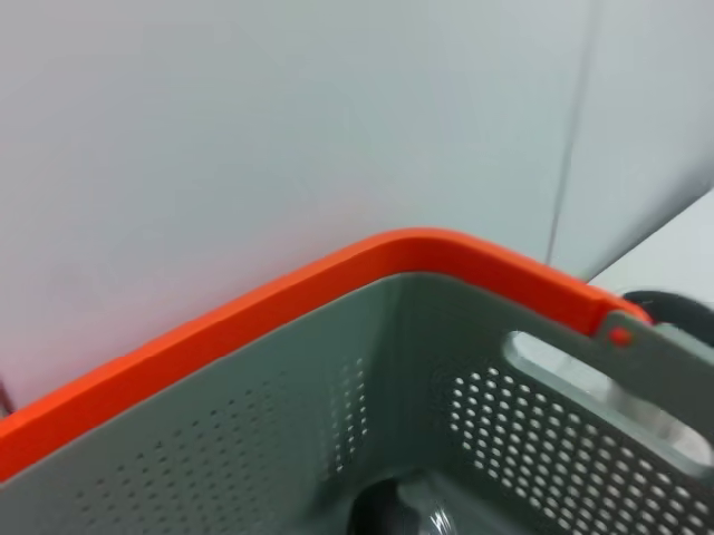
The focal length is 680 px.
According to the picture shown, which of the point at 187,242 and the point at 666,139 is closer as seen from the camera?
the point at 187,242

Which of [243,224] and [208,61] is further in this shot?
[243,224]

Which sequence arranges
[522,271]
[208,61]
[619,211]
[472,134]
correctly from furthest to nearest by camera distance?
[619,211] → [472,134] → [522,271] → [208,61]

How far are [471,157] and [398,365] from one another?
0.438ft

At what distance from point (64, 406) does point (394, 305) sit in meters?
0.179

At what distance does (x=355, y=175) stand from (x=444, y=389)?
14.6 centimetres

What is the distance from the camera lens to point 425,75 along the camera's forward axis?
35.0cm

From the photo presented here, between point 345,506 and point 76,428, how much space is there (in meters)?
0.215

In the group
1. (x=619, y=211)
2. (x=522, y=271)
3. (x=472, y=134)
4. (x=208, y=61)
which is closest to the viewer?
(x=208, y=61)

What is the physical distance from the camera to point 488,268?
0.352 m

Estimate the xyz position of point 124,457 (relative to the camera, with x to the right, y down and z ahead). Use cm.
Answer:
(-10.3, 8.5, 31.2)

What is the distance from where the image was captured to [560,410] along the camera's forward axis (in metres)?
0.364

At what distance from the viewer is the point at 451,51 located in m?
0.355

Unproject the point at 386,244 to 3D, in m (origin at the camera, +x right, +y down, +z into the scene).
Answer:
(0.019, -0.015, 0.360)

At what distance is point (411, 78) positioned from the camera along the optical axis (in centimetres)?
34.3

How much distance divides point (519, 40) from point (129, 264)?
254mm

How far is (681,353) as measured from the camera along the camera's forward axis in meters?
0.293

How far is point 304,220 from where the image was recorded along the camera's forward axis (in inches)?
13.36

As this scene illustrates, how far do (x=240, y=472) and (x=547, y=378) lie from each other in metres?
0.174

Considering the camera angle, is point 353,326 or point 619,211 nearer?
point 353,326

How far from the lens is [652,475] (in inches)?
13.22

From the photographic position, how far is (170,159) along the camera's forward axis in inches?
10.64

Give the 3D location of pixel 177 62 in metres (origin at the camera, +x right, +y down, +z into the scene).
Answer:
(-0.064, -0.078, 0.253)
